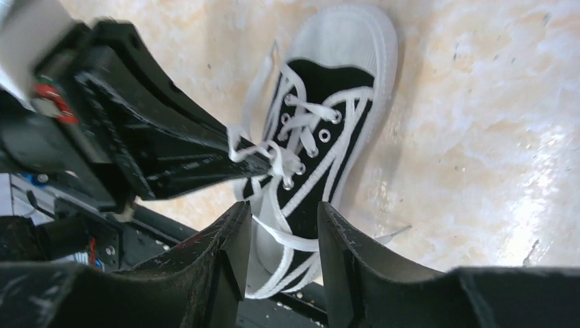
The sneaker at (333, 91) lies roughly 10.4 centimeters from the fingertips.
